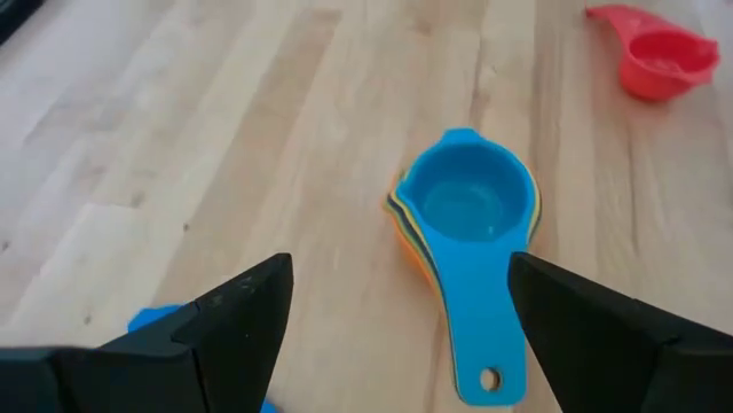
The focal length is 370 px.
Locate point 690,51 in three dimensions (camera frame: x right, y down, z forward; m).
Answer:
(0.247, -0.122, 0.282)

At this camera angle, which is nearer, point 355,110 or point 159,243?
point 159,243

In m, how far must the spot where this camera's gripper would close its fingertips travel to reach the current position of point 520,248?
0.090

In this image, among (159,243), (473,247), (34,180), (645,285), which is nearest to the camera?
(473,247)

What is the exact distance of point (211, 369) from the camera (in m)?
0.063

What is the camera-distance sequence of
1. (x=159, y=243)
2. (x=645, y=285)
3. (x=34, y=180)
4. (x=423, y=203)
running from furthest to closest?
(x=34, y=180) > (x=159, y=243) > (x=645, y=285) > (x=423, y=203)

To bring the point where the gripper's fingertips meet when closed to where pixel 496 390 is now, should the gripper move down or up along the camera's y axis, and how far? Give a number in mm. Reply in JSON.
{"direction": "down", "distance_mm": 58}

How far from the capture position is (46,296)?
252 millimetres

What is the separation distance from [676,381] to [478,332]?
11.0cm

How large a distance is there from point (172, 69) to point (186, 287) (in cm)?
22.2

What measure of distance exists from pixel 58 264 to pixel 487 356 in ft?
0.961

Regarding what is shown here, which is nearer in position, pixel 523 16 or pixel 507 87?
pixel 507 87

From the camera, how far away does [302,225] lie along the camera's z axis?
26.2cm

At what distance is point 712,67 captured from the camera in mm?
259

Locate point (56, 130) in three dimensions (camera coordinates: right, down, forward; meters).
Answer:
(-0.277, -0.071, 0.325)

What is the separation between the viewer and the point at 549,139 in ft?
0.919

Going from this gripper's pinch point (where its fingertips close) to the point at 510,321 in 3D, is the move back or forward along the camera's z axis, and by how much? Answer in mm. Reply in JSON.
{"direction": "forward", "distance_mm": 54}

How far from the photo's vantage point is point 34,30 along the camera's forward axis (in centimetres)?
39.5

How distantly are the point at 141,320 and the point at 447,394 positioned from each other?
19.3cm

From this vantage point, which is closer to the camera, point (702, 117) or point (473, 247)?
point (473, 247)

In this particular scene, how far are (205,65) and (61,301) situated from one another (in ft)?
0.748

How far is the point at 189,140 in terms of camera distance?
0.307 meters

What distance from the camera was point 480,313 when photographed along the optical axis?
16.5cm

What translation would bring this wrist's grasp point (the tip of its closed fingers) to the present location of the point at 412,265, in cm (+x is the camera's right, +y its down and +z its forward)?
(1.8, 1.7, 13.3)

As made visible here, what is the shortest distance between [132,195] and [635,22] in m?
0.424

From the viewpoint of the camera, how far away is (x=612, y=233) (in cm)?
24.2

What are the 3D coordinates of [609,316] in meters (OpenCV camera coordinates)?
(0.045, 0.020, 0.068)
